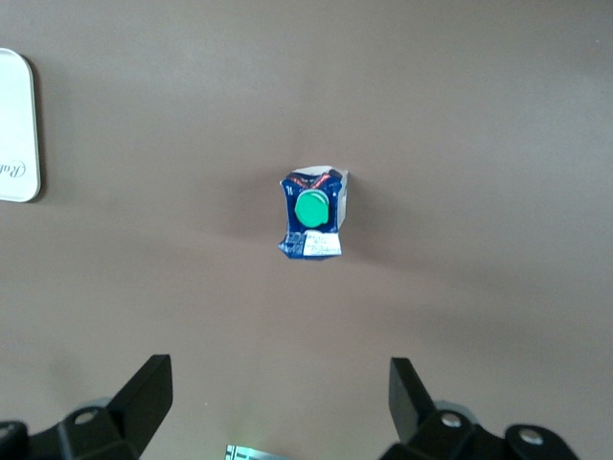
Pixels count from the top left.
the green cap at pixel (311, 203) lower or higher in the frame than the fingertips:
higher
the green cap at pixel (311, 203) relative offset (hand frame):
15 mm to the right / 64 mm up / 186 mm forward
